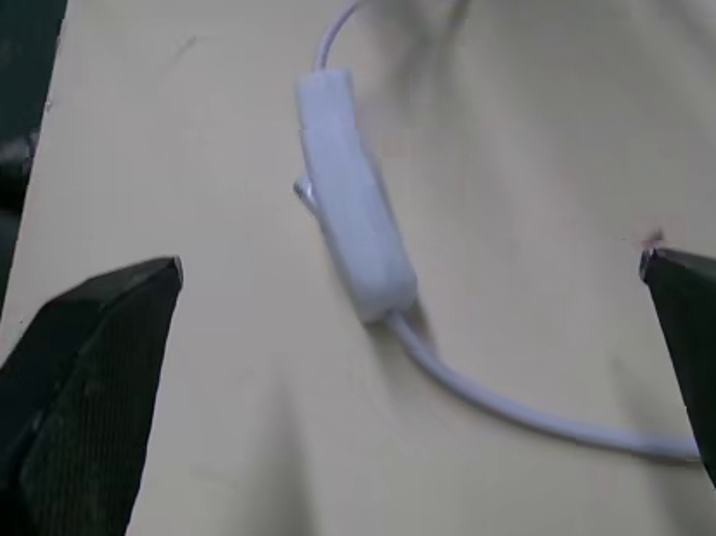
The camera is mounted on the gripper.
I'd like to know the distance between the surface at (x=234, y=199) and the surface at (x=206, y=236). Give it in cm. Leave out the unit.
1.4
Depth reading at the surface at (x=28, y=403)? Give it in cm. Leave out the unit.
6.1
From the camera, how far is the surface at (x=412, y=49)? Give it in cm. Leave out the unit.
21.7
